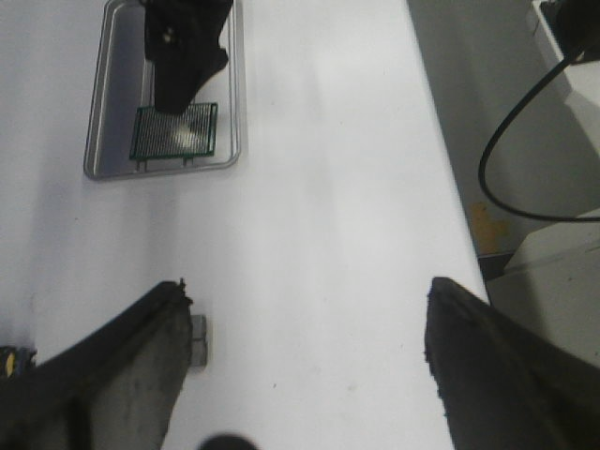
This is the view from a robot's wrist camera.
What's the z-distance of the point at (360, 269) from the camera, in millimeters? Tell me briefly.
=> Roughly 367 millimetres.
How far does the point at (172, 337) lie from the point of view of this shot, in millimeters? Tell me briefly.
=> 102 millimetres or so.
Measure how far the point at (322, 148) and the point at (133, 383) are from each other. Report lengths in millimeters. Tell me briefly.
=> About 346 millimetres.
